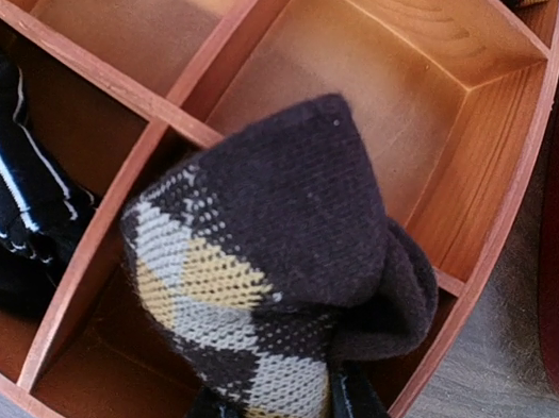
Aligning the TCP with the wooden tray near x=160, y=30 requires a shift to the left.
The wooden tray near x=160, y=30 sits 12.0 cm from the camera.
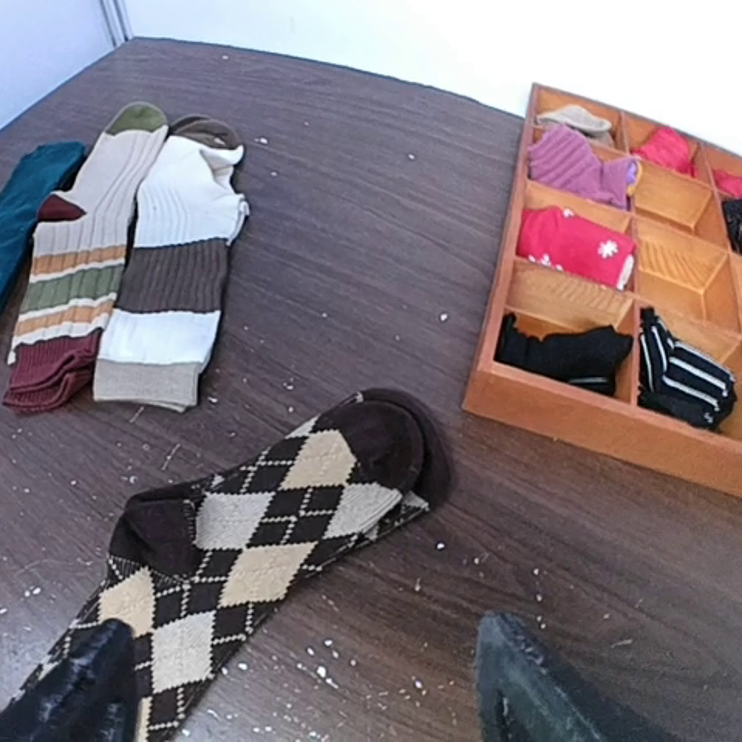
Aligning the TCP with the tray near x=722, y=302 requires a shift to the right.
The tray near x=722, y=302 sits 29.5 cm from the camera.
